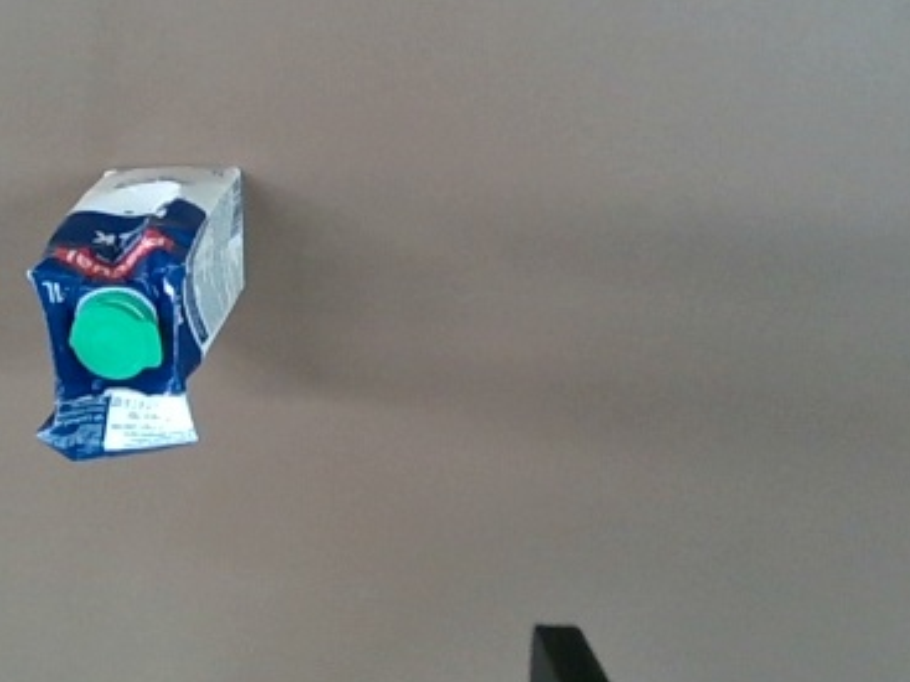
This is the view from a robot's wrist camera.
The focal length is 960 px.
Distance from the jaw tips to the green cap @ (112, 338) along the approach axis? The forward distance from the fingertips along the gripper's axis to the green cap @ (112, 338) is 192 millimeters.
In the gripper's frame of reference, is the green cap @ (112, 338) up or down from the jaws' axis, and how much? The up/down move of the end effector in its own frame that lines it up with the green cap @ (112, 338) is 23 millimeters up.
